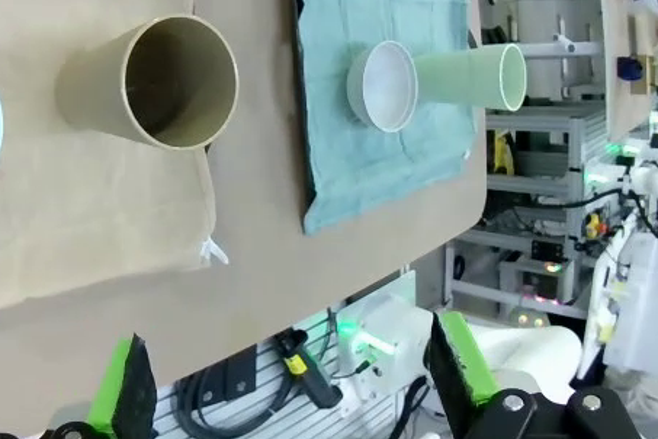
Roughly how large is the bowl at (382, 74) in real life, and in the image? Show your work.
Physical size: about 11.1 cm
Edges: (378, 44), (384, 131)
Size in the image = sqrt((384 - 378)^2 + (131 - 44)^2) = 87 px
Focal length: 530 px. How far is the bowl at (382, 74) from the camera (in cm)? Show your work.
Distance from the camera = focal length * physical size / size in the image = 530 * 11.1 / 87 = 67.6 cm
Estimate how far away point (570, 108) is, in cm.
221.4
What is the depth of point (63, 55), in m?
0.426
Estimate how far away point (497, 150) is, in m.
2.299
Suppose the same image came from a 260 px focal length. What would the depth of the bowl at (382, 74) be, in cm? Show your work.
Distance from the camera = focal length * physical size / size in the image = 260 * 11.1 / 87 = 33.2 cm
